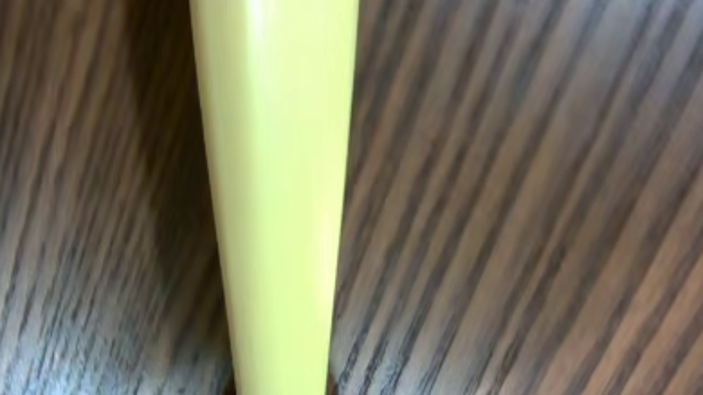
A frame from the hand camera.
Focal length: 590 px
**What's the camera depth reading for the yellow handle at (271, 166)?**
The range from the camera to the yellow handle at (271, 166) is 7.2 centimetres.

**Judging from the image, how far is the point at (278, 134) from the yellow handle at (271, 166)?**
A string stretched from the point at (278, 134) to the yellow handle at (271, 166) would measure 0.4 centimetres.

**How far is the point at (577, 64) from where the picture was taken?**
The point at (577, 64) appears at a camera distance of 8.5 centimetres.

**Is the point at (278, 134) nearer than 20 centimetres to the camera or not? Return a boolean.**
true

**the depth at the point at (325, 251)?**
The point at (325, 251) sits 8.0 centimetres from the camera.

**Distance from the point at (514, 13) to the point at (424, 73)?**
Measured in 3D, the distance from the point at (424, 73) to the point at (514, 13) is 1.4 centimetres.

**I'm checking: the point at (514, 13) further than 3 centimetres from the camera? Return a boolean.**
true

